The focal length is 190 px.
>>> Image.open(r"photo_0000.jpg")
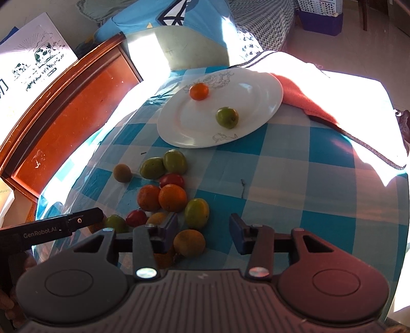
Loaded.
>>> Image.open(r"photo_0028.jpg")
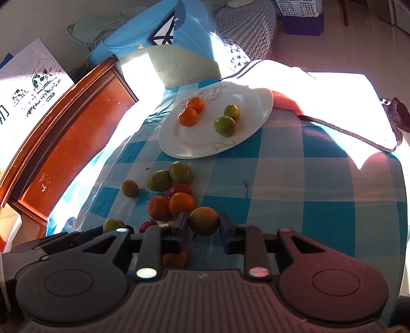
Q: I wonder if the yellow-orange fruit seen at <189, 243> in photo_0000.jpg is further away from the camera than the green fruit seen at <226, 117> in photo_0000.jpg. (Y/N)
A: N
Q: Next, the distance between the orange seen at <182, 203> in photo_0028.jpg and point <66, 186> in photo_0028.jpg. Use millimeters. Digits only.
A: 343
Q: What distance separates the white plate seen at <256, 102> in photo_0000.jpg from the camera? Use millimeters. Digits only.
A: 251
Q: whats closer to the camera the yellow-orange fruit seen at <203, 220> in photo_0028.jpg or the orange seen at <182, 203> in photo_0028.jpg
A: yellow-orange fruit
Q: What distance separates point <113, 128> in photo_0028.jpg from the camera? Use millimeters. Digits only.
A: 486
